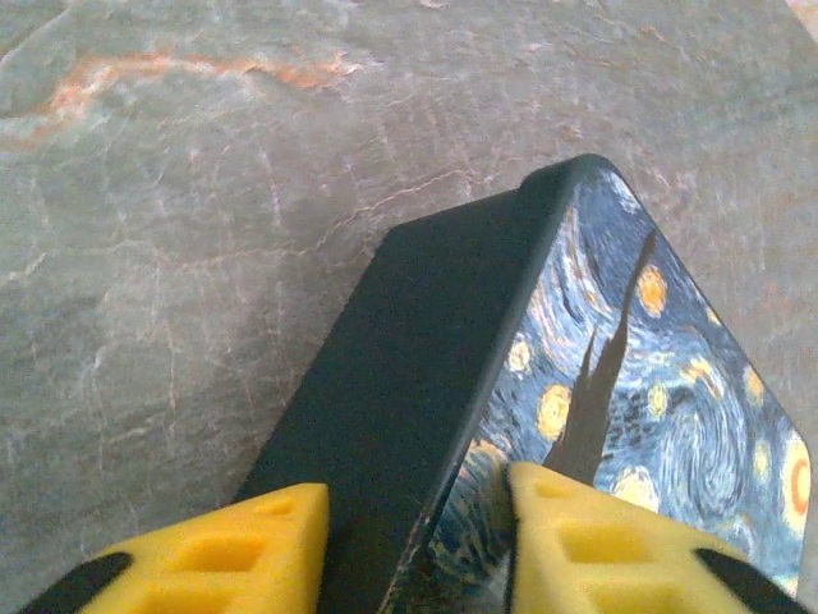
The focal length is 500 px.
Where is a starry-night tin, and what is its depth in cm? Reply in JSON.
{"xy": [527, 322], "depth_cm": 9.6}
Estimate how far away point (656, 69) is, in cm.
29.1
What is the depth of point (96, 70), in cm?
12.1
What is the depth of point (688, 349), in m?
0.132
